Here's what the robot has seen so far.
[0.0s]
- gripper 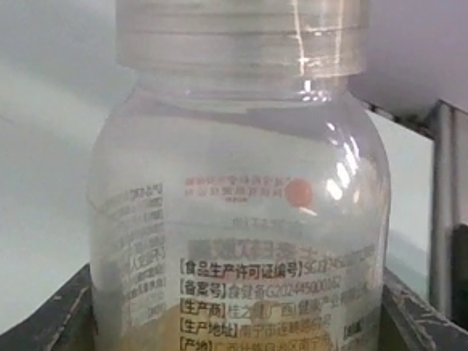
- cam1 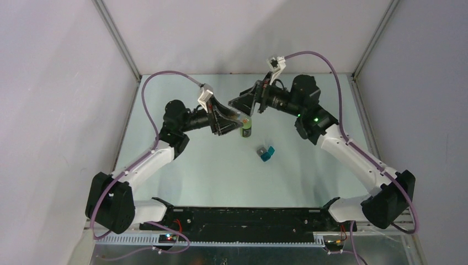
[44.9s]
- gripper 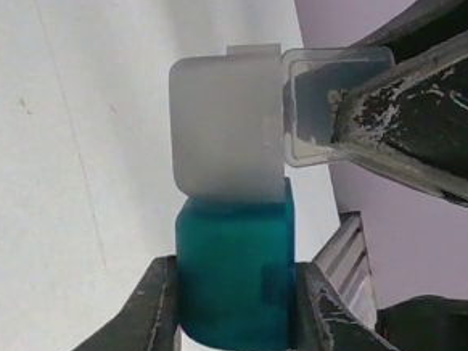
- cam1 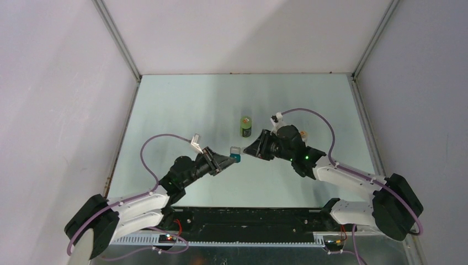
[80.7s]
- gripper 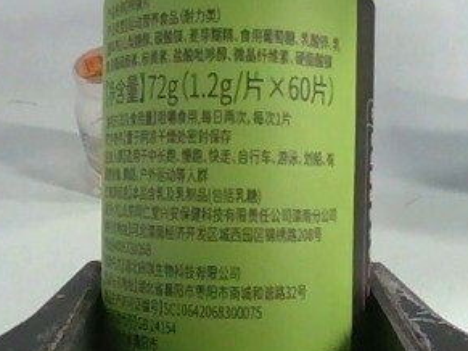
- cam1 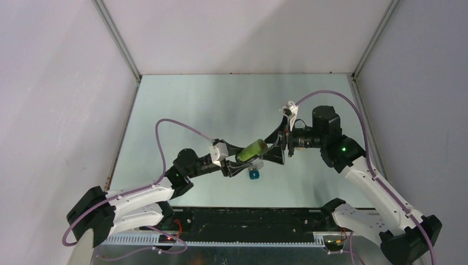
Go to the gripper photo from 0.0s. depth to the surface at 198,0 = 96 mm
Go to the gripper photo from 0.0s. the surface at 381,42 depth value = 794 mm
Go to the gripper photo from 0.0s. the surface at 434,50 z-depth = 786 mm
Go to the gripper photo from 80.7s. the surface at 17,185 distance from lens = 482 mm
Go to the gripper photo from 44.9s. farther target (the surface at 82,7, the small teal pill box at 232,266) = the surface at 82,7
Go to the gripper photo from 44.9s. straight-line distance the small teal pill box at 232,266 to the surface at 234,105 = 29 mm
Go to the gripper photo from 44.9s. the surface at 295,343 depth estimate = 127 mm
